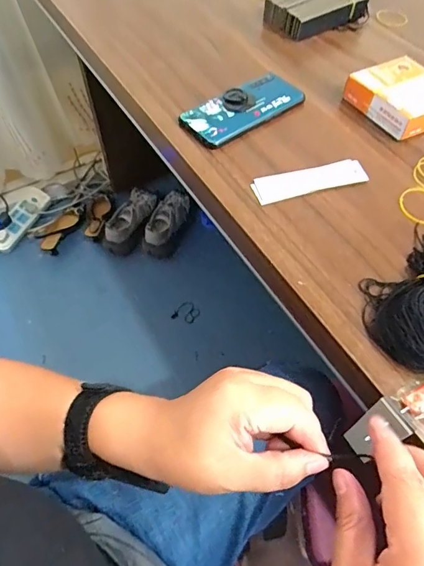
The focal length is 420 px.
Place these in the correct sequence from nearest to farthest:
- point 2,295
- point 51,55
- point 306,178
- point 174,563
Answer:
point 174,563 < point 306,178 < point 51,55 < point 2,295

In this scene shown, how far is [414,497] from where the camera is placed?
0.20 meters

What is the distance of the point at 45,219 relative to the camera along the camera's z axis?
1372mm

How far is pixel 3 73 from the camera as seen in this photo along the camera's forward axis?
46.99 inches

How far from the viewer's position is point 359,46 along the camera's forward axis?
2.110 ft

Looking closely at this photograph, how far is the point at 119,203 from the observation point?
4.508ft

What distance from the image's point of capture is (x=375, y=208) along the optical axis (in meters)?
0.45

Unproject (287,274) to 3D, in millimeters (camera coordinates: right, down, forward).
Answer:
(74, -8, 410)

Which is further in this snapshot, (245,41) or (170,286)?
(170,286)

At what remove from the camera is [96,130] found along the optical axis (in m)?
1.35

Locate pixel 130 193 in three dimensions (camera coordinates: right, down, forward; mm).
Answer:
(-274, -301, 1408)

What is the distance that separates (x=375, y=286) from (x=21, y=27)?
1136 millimetres

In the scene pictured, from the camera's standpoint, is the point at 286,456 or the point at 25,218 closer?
the point at 286,456

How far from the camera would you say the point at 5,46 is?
1.12 m

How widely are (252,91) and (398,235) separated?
274 millimetres

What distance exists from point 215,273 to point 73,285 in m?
0.45

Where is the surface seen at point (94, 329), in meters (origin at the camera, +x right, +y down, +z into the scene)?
(-0.359, 0.141, 1.281)

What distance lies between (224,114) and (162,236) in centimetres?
80.2

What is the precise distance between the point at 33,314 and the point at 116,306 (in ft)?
0.82

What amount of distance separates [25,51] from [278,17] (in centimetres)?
81.6

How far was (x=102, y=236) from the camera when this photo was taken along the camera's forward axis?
132.0 cm

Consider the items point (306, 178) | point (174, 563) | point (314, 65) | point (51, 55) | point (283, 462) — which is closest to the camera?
point (283, 462)
